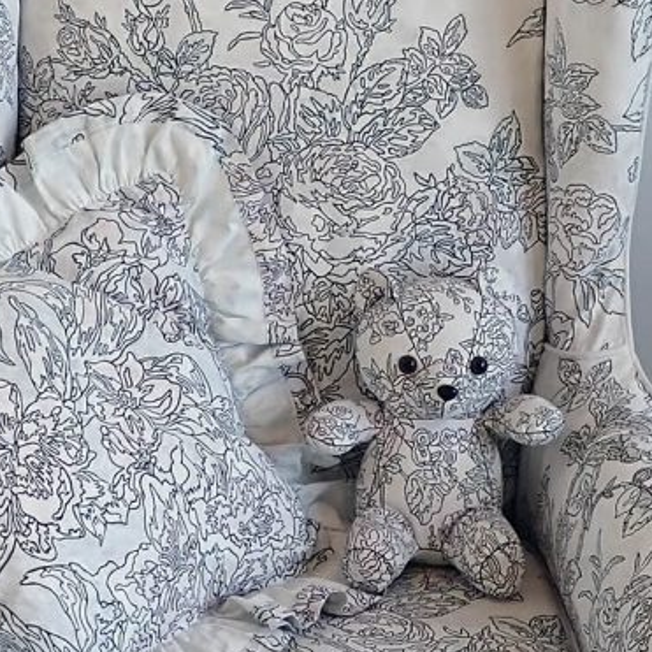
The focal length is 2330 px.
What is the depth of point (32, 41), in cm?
181.2
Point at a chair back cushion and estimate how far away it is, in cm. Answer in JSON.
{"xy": [317, 43], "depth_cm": 179.6}
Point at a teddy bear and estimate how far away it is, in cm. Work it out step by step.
Pixel: (433, 433)
Edge pixels: (420, 275), (436, 561)
Size in pixels = sqrt((436 - 420)**2 + (561 - 275)**2) = 286 px
Physical size ~ 21.8 cm
Depth = focal length * physical size / size in pixels = 2330 * 21.8 / 286 = 177.6 cm
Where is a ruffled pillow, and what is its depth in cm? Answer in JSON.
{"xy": [48, 456], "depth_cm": 157.8}
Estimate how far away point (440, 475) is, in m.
1.772
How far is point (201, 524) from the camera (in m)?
1.660
